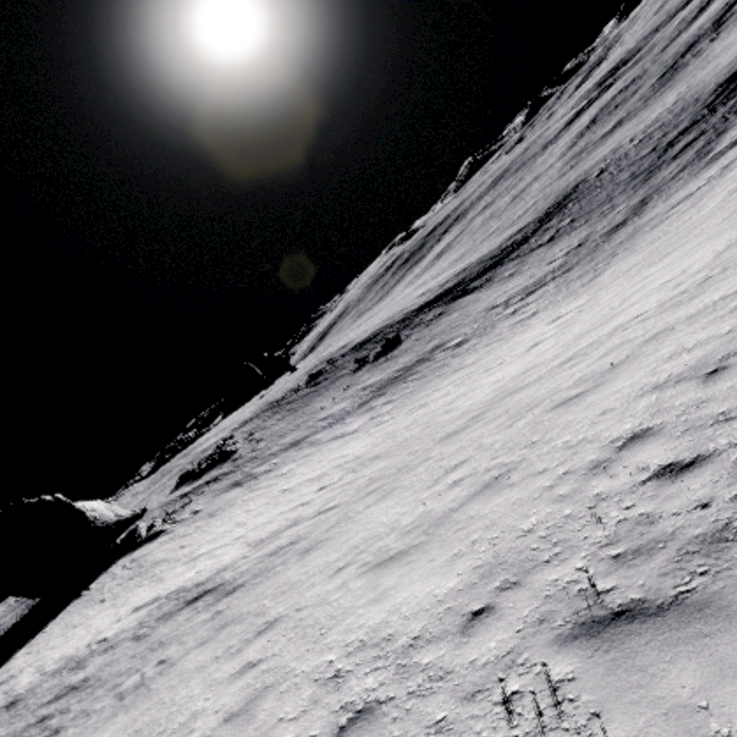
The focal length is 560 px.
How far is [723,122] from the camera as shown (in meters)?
32.2

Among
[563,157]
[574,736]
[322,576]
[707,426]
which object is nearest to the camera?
[574,736]

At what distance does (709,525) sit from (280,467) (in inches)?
972

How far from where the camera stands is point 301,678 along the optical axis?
21.0 ft

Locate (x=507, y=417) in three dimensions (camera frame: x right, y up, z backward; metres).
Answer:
(2.71, -0.96, -11.67)

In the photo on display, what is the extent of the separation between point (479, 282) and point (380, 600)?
39.9m

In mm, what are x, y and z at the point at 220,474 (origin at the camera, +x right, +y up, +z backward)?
(-9449, -6592, -35063)

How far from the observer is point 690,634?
12.9ft

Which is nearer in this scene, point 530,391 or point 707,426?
point 707,426

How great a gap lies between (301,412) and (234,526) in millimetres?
19177

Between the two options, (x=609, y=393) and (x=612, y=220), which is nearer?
(x=609, y=393)

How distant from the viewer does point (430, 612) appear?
5.93 metres

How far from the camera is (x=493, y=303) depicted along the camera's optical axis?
3662 cm

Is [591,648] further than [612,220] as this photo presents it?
No

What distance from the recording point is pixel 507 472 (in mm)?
8401

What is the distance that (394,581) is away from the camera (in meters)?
7.28

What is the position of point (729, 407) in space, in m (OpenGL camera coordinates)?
(3.68, -0.38, -6.25)

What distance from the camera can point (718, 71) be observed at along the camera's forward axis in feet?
137

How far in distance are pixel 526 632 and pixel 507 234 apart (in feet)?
169

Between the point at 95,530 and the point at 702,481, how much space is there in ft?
97.1

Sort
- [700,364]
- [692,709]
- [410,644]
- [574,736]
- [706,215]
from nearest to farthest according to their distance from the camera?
1. [692,709]
2. [574,736]
3. [410,644]
4. [700,364]
5. [706,215]

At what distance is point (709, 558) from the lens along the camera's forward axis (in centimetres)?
446

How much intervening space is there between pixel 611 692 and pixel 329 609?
4605 mm
